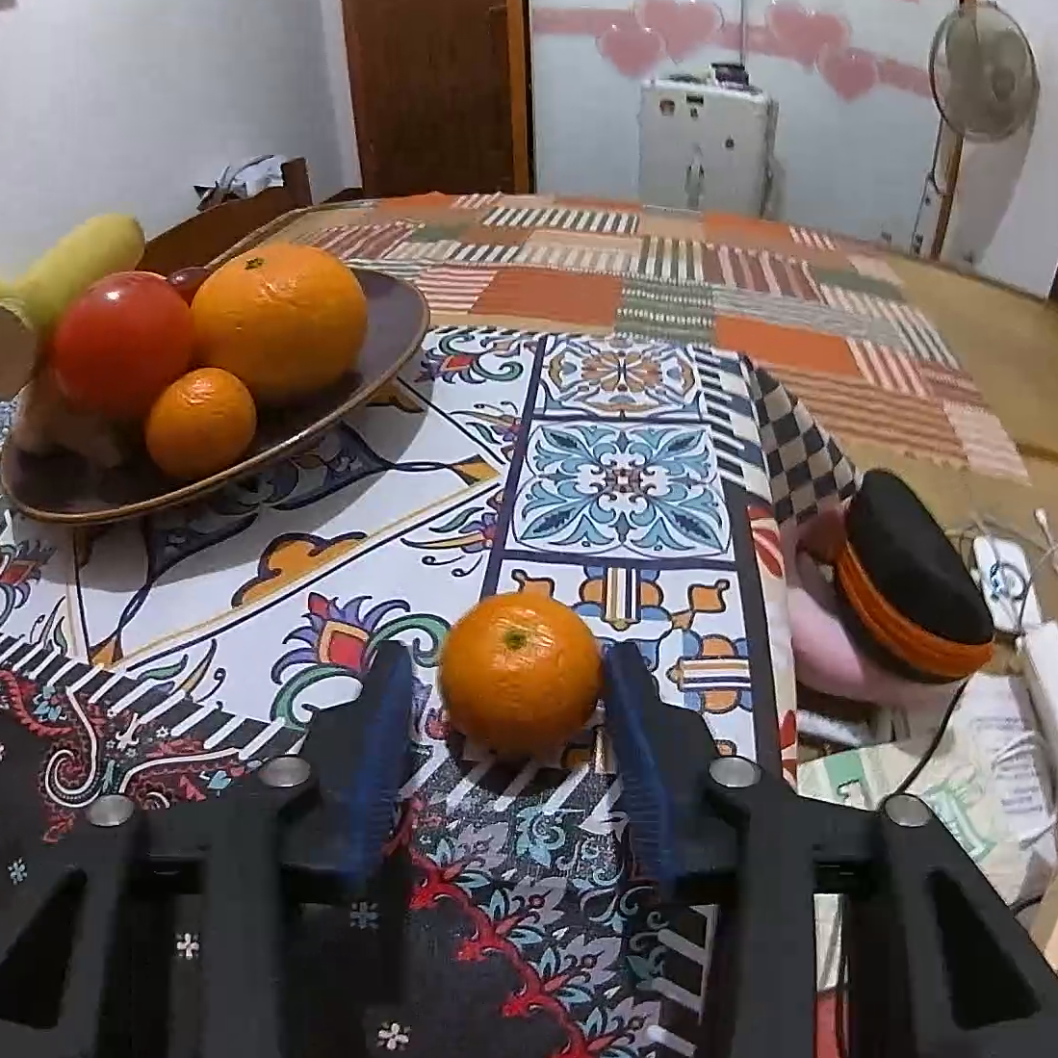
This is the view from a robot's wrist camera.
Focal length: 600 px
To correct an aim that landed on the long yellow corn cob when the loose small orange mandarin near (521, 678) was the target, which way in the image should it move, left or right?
Right.
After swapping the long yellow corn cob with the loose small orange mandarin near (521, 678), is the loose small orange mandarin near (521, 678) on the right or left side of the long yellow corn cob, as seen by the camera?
Left.
